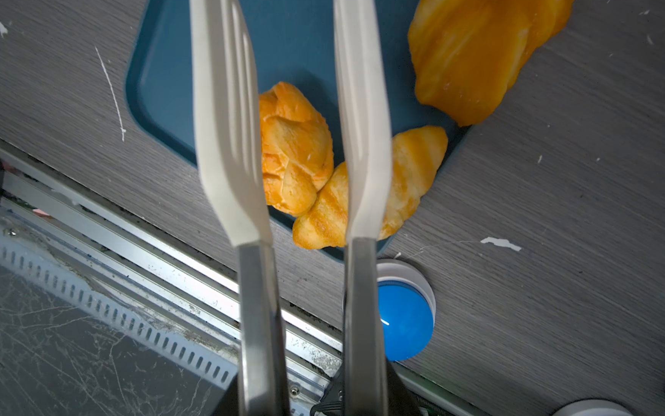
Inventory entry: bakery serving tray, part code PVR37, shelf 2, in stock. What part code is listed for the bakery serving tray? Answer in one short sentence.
The part code is PVR37.

From this vantage point, how far off is the point at (141,402)? Reply in plain English.
The point at (141,402) sits about 305 mm away.

I want to know how far the round bun seen at (295,150) is from the camera. Reply in plain English.
I'd say 174 mm.

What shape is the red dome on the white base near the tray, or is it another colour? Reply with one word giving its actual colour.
Blue

Does the croissant seen at (407,174) lie farther from the camera than the point at (81,358)?
no

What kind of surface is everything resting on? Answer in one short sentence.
It is a grey surface with a wood-grain look.

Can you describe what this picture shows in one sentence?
A gripper with two pale-tipped, tong-like jaws is held above golden pieces of bread, with a round button-like object nearby.

How far is the point at (509,415) from me, looking through this camera? Reply in plain English.
Estimated at 277 mm.

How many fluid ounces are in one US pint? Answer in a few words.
16 US fluid ounces

